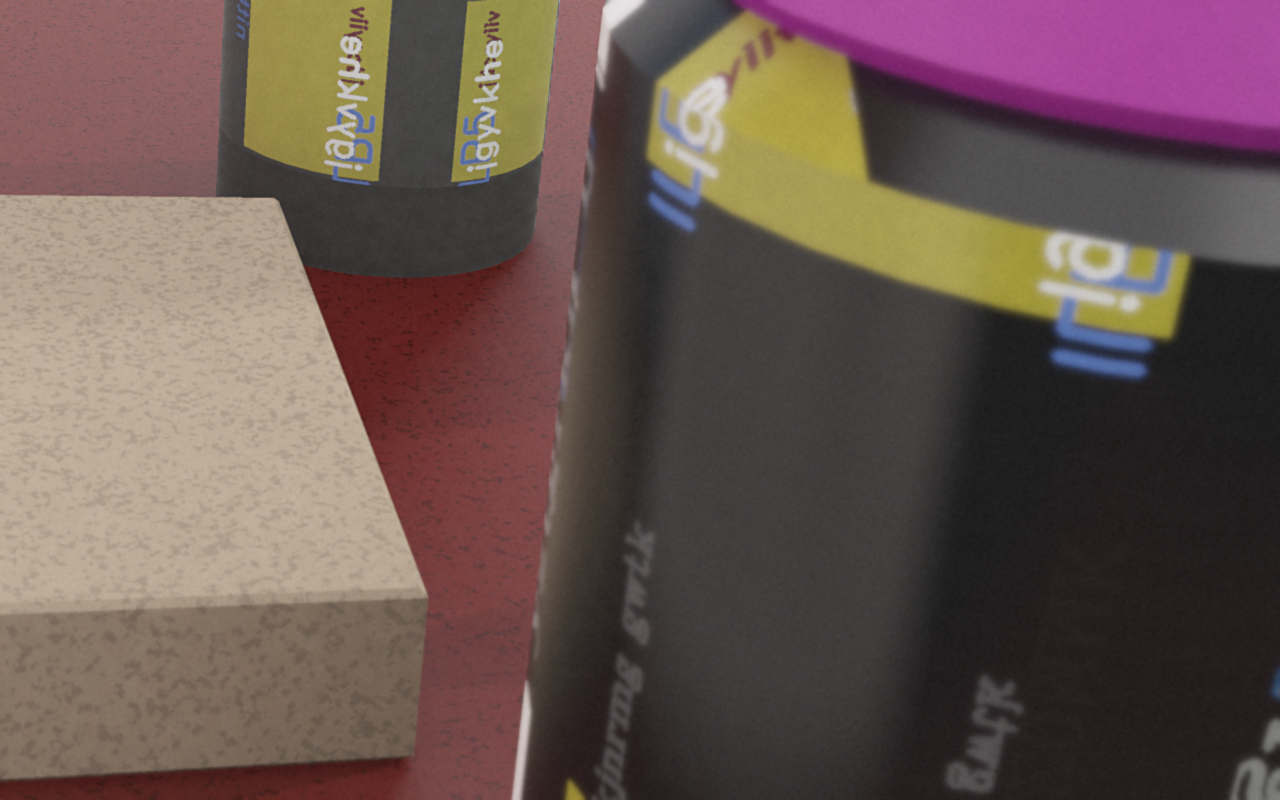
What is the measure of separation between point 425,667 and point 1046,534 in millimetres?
143

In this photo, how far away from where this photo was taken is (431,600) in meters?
0.287

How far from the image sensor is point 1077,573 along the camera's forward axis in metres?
0.141

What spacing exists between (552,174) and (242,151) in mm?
68

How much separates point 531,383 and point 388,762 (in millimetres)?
99

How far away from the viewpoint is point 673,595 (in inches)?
6.15

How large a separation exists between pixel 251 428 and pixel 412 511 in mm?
36

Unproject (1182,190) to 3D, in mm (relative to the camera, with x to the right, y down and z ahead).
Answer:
(30, -12, 134)

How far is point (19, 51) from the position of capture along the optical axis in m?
0.450

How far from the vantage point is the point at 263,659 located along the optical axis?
0.246 metres

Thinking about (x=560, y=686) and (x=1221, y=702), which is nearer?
(x=1221, y=702)

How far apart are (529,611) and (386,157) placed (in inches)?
4.03

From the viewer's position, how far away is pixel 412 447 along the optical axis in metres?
0.323

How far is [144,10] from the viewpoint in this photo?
18.95 inches

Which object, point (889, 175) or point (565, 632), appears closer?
point (889, 175)

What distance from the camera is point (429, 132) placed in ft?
1.196

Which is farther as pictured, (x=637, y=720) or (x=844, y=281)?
(x=637, y=720)

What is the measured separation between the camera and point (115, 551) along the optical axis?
0.247 metres

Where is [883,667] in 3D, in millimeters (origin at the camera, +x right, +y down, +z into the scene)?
(15, 16, 148)

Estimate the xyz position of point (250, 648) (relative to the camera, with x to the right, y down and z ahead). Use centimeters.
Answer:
(-4.0, 2.5, 24.5)
